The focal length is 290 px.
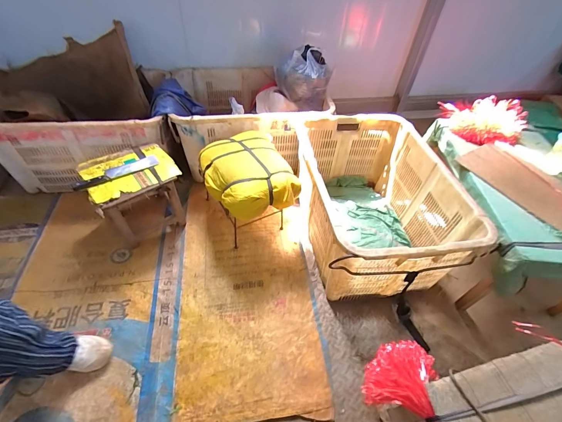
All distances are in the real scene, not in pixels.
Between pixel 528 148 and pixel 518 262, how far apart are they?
497mm

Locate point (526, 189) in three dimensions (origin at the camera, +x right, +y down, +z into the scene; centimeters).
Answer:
(73.8, -6.6, 87.4)

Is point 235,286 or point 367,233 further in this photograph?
point 367,233

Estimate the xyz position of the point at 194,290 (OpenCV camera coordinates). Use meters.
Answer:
(-0.295, 0.270, 0.985)

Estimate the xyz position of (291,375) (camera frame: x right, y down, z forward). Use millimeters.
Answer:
(30, 474, 835)

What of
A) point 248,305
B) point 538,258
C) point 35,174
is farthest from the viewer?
point 35,174

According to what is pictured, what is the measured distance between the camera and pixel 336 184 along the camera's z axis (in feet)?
4.52

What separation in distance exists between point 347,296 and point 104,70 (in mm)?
1277

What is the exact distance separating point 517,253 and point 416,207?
40.9 centimetres

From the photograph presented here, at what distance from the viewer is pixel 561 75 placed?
4.959 feet

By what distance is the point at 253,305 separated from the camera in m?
0.97

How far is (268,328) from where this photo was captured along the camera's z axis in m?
0.92

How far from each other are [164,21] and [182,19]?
0.07 metres

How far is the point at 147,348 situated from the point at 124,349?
63 mm

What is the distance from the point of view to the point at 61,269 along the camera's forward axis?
99.6cm

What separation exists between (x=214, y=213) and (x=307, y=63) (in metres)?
0.70

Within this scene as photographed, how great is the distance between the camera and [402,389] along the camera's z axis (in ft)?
1.85

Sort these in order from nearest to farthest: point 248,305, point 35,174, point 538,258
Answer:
point 538,258
point 248,305
point 35,174

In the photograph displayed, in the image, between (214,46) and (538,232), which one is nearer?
(538,232)

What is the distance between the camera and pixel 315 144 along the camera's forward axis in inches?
48.01

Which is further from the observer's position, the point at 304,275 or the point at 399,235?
the point at 399,235

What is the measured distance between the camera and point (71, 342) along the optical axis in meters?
0.75

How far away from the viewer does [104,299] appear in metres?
0.94
